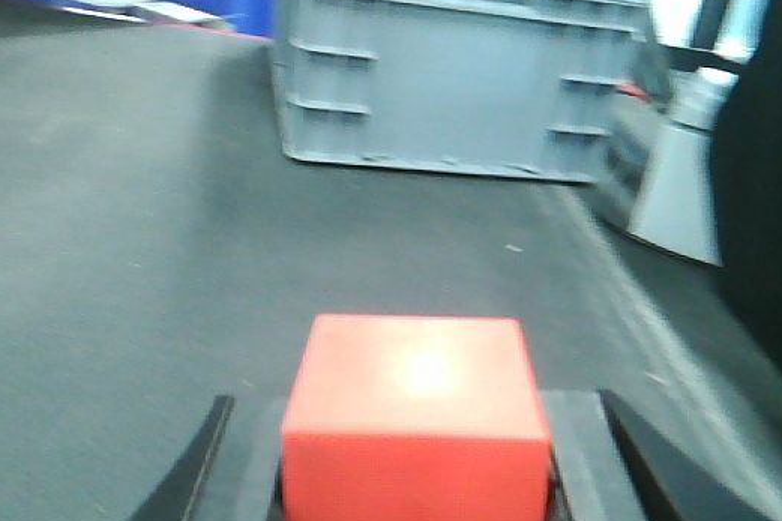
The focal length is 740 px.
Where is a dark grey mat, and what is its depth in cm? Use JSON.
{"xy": [104, 236], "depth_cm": 66.2}
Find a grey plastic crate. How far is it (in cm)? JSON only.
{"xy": [452, 54], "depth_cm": 87.4}
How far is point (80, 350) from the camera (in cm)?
51.6
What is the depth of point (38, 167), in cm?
76.7
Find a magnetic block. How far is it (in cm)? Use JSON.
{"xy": [413, 476], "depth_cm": 9.1}
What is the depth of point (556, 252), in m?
0.78
